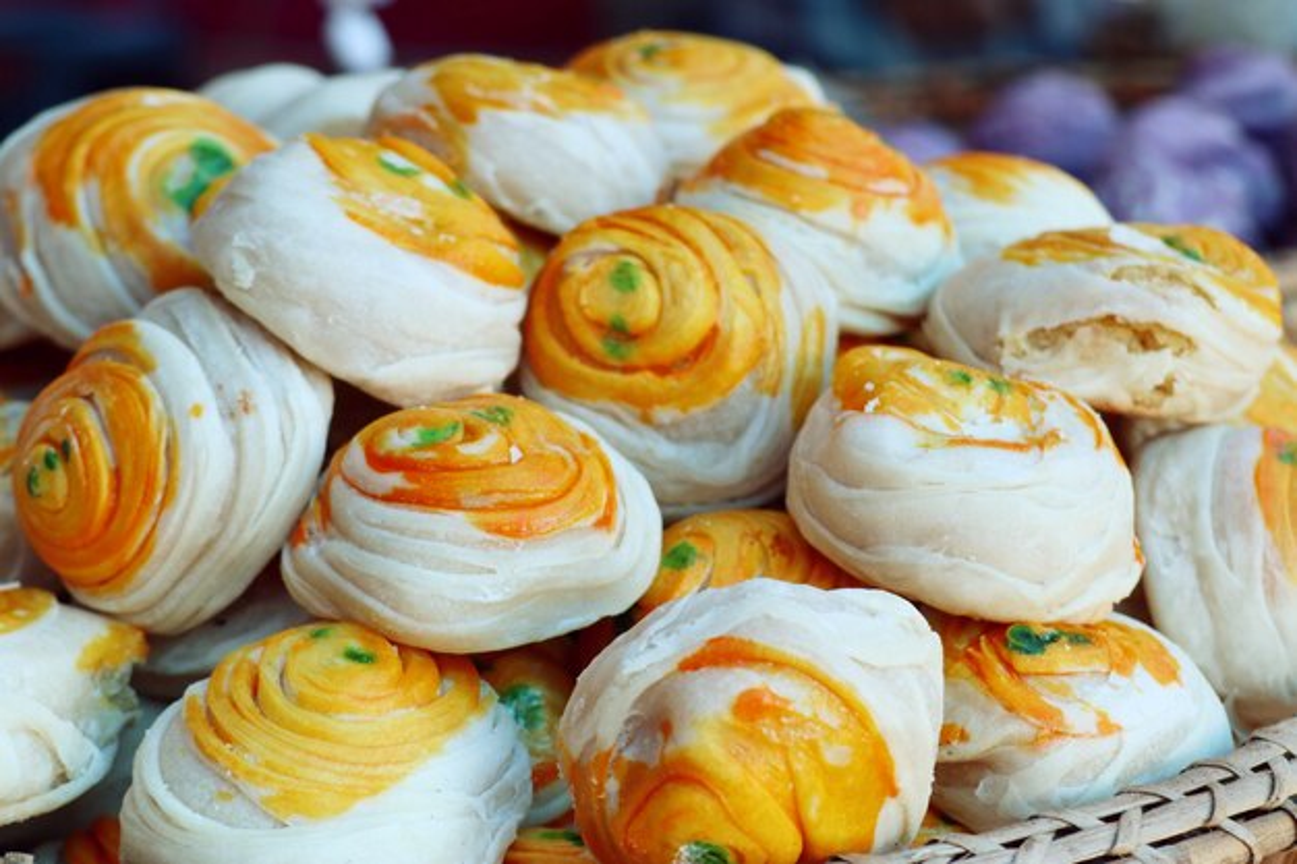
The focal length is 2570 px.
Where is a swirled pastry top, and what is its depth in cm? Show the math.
Location: (697, 88)
Endpoints: (572, 63), (821, 100)
Apparent size = sqrt((821 - 572)^2 + (100 - 63)^2) = 252 px
True size: about 6.3 cm
Depth = focal length * true size / apparent size = 2570 * 6.3 / 252 = 64.2 cm
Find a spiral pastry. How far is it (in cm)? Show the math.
Location: (473, 529)
Endpoints: (291, 537), (659, 516)
Apparent size = sqrt((659 - 291)^2 + (537 - 516)^2) = 369 px
True size: about 7.3 cm
Depth = focal length * true size / apparent size = 2570 * 7.3 / 369 = 50.8 cm
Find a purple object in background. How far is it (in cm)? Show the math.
Location: (1192, 170)
Endpoints: (1111, 150), (1283, 197)
Apparent size = sqrt((1283 - 1111)^2 + (197 - 150)^2) = 178 px
True size: about 6.9 cm
Depth = focal length * true size / apparent size = 2570 * 6.9 / 178 = 99.6 cm
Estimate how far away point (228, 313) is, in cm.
54.8
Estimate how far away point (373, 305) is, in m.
0.535
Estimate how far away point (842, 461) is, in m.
0.518
